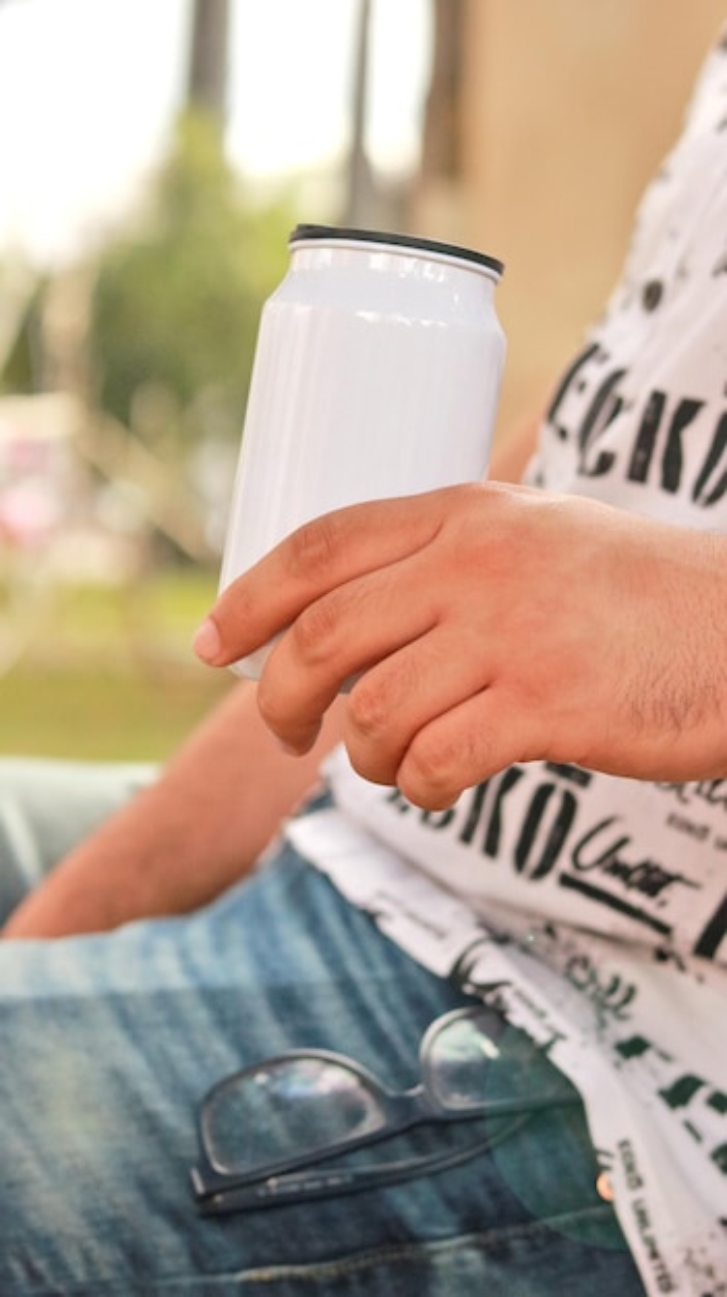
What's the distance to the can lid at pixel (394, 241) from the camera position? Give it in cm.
That's 70.3 centimetres.
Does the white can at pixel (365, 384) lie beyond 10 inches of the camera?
Yes.
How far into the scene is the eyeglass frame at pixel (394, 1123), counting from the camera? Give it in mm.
Close to 848 millimetres.
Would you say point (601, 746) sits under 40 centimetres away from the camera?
No.
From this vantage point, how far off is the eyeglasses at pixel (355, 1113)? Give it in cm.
Somewhere near 85.2 centimetres.
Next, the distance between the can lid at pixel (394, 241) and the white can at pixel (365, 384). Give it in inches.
That's roughly 1.5 inches.
